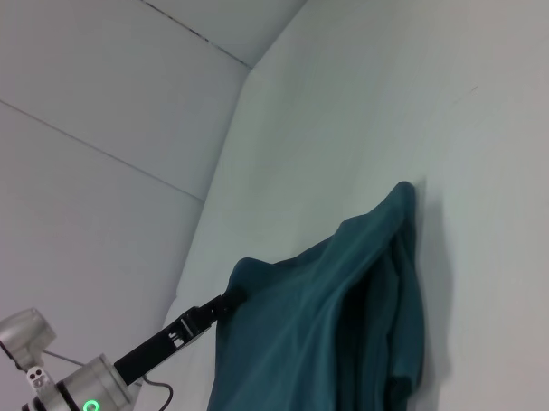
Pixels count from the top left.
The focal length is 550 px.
Prompt: From the camera's viewpoint, is the spot at pixel [139, 88] closer in than the shirt near [338, 321]? (yes/no)
Response: No

Prompt: Can you tell how far the spot at pixel [156, 174] is from the camera (inches)?
Response: 43.2

Prompt: Going by depth from the camera, is the spot at pixel [213, 226] the nearer one relative to the spot at pixel [151, 351]? (yes/no)
Response: No

Prompt: Depth to the spot at pixel [304, 144], please. [inches]
Response: 30.0

Prompt: Can you tell if the spot at pixel [330, 354] is closer to the camera than the spot at pixel [175, 153]? (yes/no)
Response: Yes

